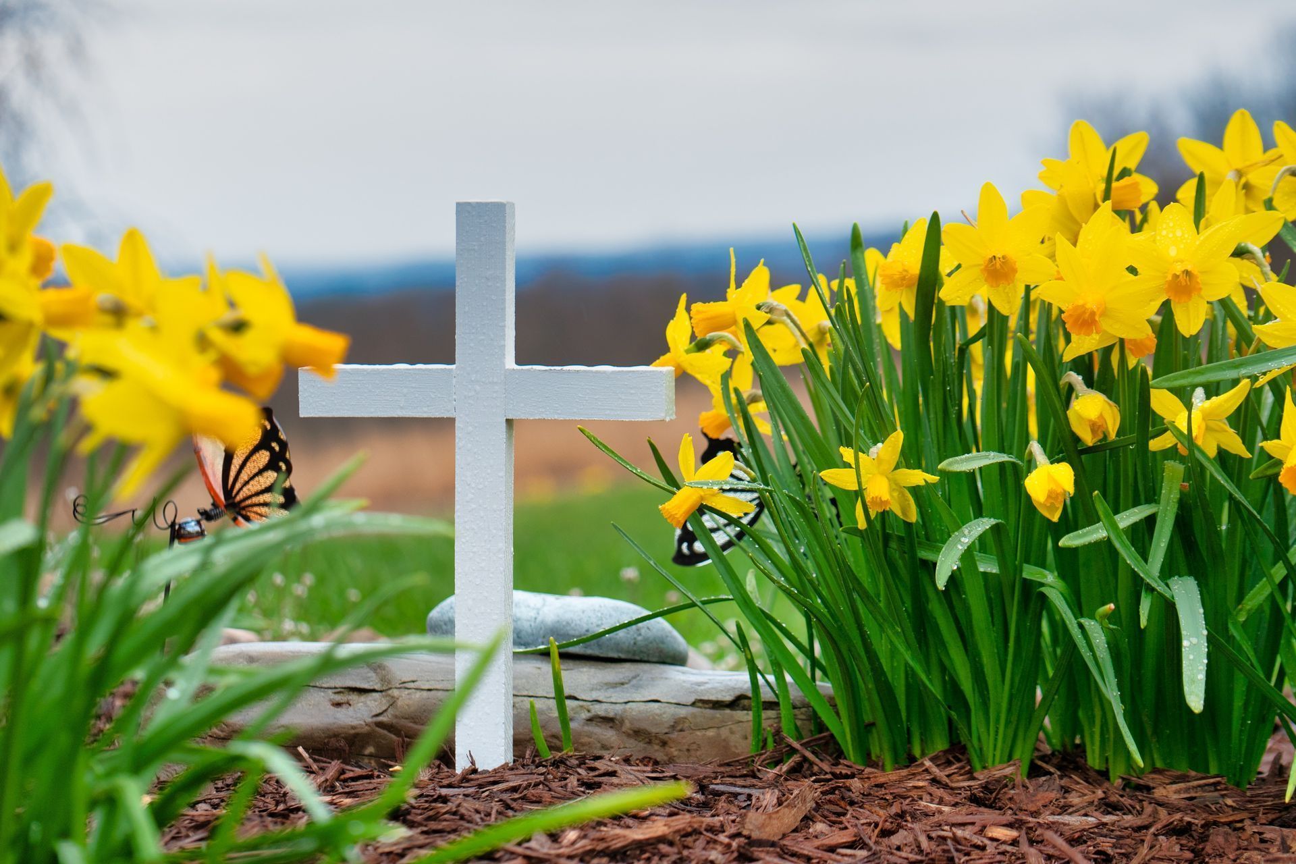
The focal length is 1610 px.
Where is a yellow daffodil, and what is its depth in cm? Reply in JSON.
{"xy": [154, 397], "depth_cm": 58.0}
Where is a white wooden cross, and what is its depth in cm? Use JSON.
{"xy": [486, 446], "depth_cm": 97.0}
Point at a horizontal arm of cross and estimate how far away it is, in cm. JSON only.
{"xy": [518, 385], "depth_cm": 97.0}
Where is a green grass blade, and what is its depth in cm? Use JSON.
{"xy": [1191, 640], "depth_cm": 81.6}
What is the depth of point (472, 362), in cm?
97.5
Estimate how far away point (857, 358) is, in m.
0.906
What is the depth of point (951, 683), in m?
0.927
